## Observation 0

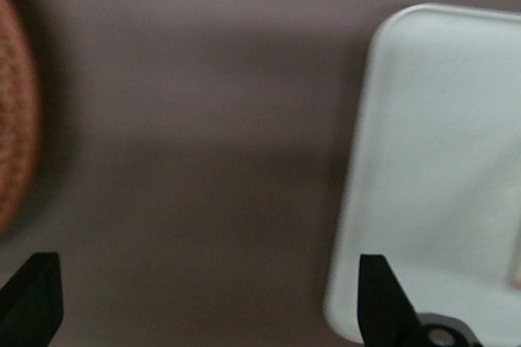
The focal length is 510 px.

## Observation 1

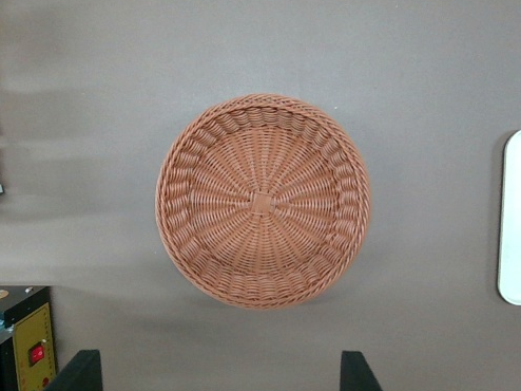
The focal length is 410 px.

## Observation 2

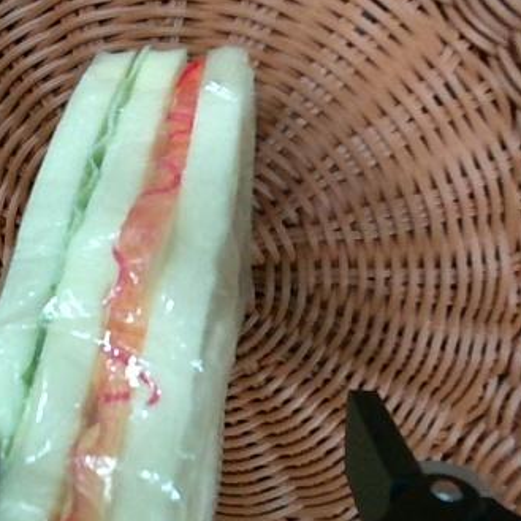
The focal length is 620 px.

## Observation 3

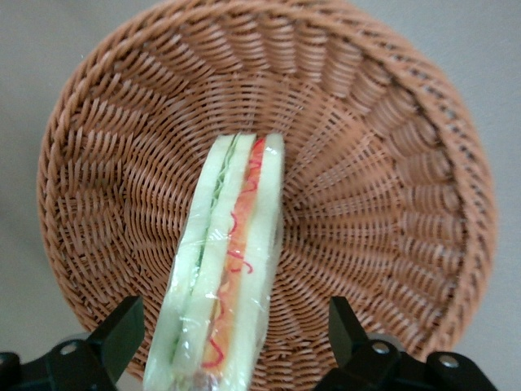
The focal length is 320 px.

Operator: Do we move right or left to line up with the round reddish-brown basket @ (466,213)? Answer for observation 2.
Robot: right
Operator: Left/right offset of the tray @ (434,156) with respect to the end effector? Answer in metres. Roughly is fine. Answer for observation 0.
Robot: right: 0.14
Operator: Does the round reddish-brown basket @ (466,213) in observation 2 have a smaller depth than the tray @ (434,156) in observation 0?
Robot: Yes.
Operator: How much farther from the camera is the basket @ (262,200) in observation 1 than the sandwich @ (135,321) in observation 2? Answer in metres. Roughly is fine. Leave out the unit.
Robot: 0.48
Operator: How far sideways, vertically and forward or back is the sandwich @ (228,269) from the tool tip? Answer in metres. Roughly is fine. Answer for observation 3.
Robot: left: 0.00, then up: 0.02, then back: 0.00
